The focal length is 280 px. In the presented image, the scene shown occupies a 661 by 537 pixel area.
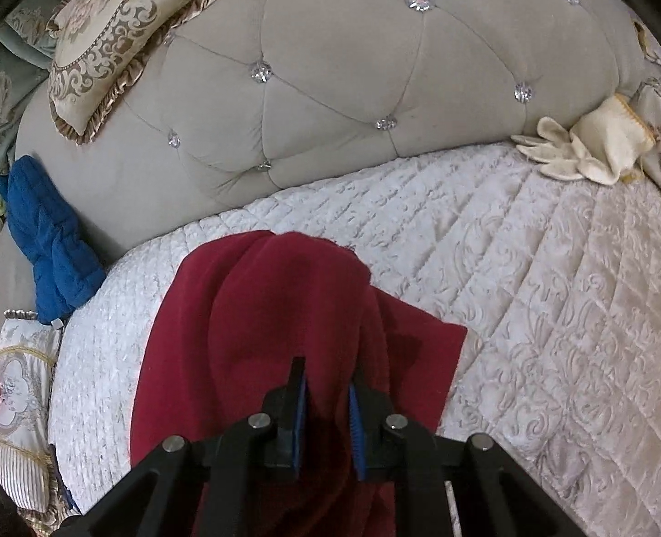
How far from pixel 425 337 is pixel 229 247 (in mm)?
132

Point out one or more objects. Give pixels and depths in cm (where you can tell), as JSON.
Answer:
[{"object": "pale glove", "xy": [582, 151]}, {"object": "quilted white bed cover", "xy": [541, 275], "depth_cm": 14.7}, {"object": "tufted beige headboard", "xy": [358, 87], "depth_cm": 21.9}]

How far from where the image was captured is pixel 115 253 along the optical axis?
580 millimetres

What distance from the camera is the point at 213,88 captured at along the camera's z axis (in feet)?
0.77

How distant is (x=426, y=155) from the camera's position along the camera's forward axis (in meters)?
0.27

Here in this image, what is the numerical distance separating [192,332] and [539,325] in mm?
203

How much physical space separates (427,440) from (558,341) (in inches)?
4.78

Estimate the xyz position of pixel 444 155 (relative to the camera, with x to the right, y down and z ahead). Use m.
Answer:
(0.119, -0.120, 0.260)

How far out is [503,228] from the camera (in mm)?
178

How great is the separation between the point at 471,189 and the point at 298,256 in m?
0.17

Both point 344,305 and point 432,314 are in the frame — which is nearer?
point 344,305

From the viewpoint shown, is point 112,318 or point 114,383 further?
point 112,318

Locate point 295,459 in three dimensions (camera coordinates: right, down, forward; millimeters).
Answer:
(-9, 51, 63)

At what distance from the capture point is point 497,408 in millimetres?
119

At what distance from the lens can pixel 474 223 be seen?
7.55 inches

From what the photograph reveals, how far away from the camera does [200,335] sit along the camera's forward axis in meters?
0.14

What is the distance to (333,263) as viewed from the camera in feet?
0.44

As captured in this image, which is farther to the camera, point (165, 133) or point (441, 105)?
point (165, 133)
